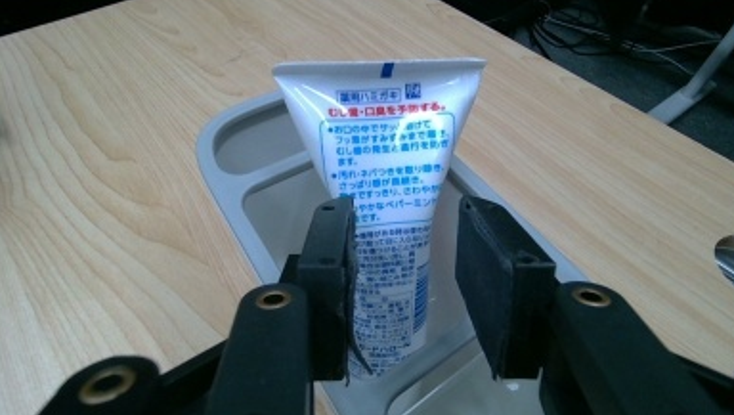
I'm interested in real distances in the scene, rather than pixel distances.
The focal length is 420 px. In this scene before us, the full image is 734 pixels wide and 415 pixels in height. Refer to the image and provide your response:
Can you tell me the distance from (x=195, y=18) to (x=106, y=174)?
0.21m

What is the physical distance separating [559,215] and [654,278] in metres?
0.07

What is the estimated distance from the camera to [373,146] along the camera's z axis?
11.6 cm

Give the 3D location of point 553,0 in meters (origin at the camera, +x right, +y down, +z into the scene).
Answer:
(0.844, -0.935, 1.843)

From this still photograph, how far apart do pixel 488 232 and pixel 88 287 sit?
23.9 centimetres

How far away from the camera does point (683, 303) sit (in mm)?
239

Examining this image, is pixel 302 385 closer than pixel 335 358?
Yes

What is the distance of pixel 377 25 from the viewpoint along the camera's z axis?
41.0 cm

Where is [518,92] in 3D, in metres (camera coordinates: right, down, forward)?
(0.131, -0.099, 0.354)

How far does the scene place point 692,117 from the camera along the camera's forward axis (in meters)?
1.46

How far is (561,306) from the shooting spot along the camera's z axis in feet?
0.22

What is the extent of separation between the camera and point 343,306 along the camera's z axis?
0.247 ft

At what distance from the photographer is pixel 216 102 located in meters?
0.33

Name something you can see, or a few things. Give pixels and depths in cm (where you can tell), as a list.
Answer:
- white tube [385, 163]: 11.8 cm
- pale grey tray [226, 163]

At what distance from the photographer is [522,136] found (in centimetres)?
32.0

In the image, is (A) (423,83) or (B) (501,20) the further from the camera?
(B) (501,20)

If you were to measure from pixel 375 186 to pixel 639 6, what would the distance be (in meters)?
2.04

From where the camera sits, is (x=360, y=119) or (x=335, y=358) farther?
(x=360, y=119)
